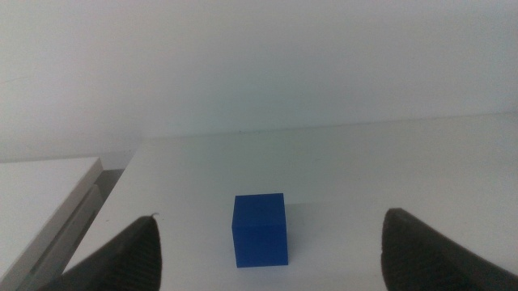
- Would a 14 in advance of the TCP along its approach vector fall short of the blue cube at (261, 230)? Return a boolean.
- false
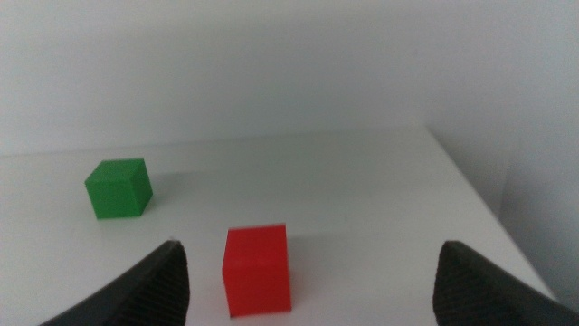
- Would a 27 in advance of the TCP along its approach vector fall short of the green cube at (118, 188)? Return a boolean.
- false
